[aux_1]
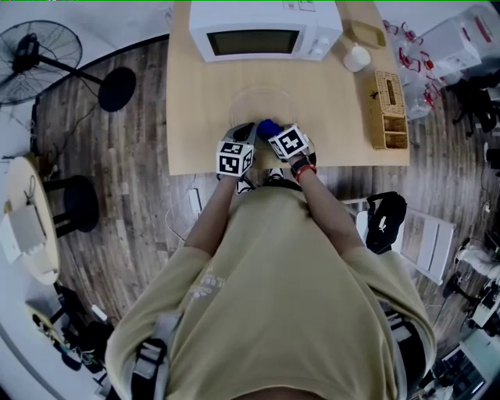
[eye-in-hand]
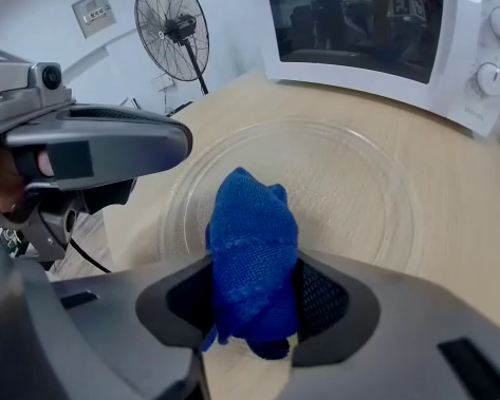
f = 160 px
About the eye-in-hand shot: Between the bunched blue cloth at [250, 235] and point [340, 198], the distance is ten centimetres.
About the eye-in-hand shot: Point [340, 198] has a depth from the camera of thirteen centimetres.
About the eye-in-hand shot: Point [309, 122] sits twenty centimetres from the camera.
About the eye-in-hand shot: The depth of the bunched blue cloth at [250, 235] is eight centimetres.
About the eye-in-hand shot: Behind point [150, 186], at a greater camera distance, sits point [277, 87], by eight centimetres.
